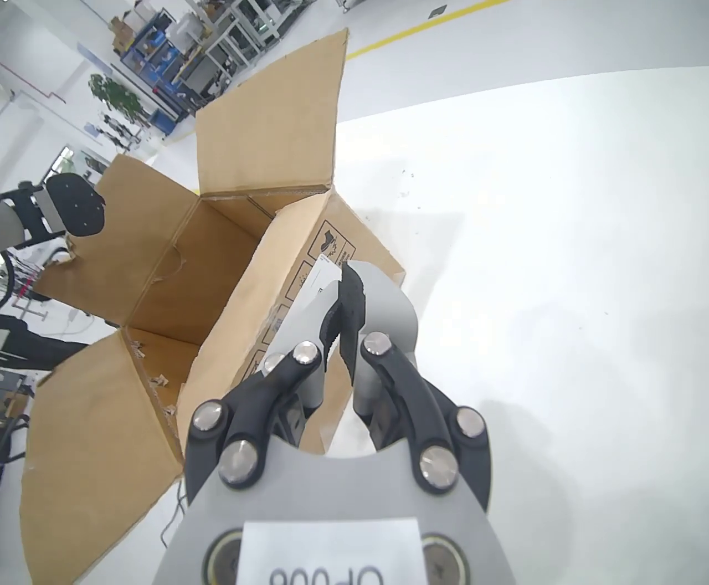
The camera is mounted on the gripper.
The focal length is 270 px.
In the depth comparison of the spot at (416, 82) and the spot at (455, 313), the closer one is the spot at (455, 313).
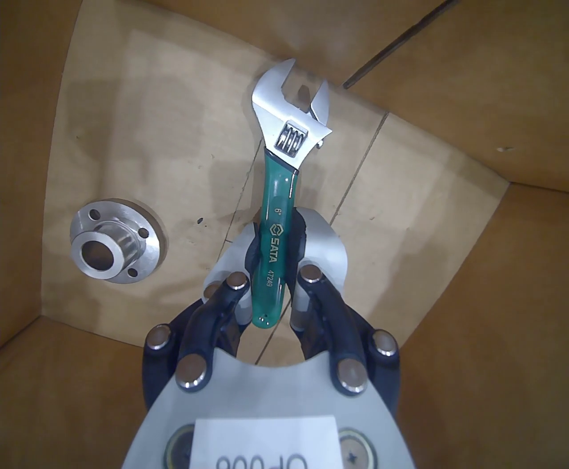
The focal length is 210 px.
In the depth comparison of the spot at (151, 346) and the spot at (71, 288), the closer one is the spot at (151, 346).
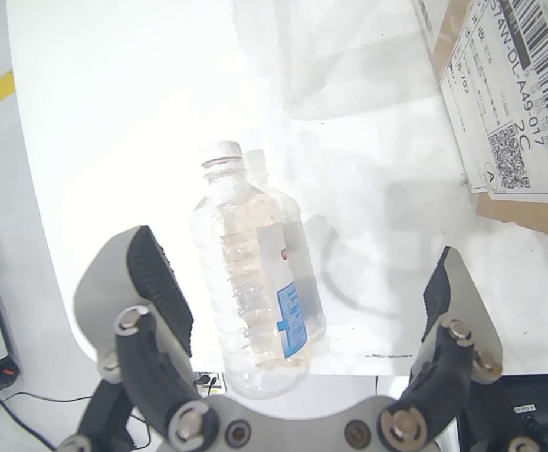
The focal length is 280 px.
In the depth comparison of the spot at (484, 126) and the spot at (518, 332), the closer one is the spot at (484, 126).
